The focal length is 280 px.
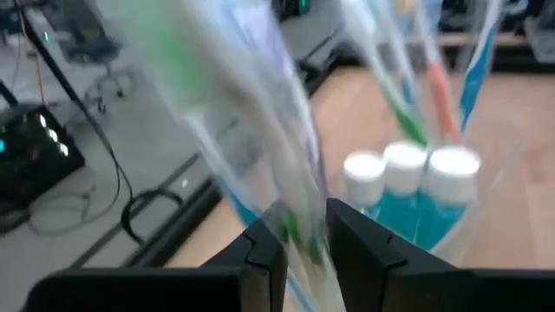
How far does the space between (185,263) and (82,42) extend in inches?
131.92

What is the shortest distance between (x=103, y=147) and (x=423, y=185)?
8.116ft

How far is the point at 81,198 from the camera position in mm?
1699

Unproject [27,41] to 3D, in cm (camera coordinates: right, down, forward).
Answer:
(-201.1, -93.7, 221.7)

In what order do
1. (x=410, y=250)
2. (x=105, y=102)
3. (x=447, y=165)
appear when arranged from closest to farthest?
1. (x=410, y=250)
2. (x=447, y=165)
3. (x=105, y=102)

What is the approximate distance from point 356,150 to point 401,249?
0.254 m

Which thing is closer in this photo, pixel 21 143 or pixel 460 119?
pixel 460 119

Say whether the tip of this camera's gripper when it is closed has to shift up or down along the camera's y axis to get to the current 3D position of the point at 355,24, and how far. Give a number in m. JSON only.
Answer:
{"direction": "up", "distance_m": 0.091}

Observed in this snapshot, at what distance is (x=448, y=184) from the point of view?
0.136 metres

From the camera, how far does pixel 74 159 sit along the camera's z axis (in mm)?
1959

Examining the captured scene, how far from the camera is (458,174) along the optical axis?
133 mm

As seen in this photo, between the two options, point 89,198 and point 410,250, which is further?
point 89,198

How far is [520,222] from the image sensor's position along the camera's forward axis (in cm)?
21.1

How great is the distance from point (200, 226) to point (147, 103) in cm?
280.4

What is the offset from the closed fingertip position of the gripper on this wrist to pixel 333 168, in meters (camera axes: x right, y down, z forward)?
(0.046, -0.009, 0.184)

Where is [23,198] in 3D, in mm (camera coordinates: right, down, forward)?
(-1617, 254, 1756)

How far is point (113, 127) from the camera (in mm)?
2407

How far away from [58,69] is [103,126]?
24.16 inches

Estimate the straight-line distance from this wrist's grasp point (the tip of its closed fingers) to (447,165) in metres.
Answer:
0.079

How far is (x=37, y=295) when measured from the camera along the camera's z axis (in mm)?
36

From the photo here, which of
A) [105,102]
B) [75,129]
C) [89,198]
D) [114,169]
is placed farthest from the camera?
[105,102]

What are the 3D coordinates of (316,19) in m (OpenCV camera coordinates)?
(0.527, -1.974, 3.961)

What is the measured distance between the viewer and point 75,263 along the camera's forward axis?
1313 millimetres

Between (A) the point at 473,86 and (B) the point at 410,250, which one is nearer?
(B) the point at 410,250

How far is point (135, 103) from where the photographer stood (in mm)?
2765

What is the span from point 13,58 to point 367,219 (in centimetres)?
329.3

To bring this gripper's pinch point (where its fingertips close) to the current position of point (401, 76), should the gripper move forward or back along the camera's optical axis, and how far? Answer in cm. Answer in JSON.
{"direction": "forward", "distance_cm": 5.9}
